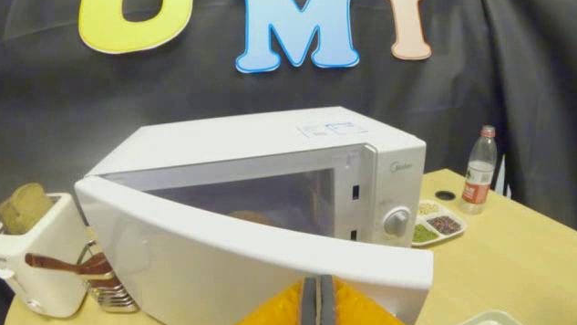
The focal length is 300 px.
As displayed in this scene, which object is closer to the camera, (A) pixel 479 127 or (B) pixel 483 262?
(B) pixel 483 262

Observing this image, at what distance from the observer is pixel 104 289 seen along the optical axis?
1.157 feet

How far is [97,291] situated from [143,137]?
312 mm

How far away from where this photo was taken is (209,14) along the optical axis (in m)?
0.64

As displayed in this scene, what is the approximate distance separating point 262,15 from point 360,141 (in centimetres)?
54.7

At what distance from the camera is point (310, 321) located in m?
0.10

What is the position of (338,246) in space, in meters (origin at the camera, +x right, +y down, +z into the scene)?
(0.028, 0.055, 0.159)

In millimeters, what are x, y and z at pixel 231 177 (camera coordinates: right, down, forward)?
(-68, 20, 337)

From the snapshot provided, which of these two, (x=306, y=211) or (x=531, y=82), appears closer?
(x=306, y=211)

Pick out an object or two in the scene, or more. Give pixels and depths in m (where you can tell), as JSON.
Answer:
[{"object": "divided dish", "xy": [438, 224], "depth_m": 0.578}, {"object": "bottle", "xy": [479, 171], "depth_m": 0.564}, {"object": "white toaster", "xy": [53, 292]}, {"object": "microwave door", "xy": [245, 259], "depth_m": 0.165}, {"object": "white microwave oven", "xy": [280, 154], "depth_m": 0.343}]

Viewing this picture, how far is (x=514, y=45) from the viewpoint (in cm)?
75.6

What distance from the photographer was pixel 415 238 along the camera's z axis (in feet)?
1.79

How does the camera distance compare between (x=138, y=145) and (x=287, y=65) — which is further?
(x=287, y=65)

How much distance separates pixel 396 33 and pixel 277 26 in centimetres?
41.7

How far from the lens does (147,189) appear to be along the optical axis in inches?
12.55

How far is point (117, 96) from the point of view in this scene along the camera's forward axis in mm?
602

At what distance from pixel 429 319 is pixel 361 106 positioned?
0.70 m

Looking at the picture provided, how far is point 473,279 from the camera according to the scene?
1.315 feet
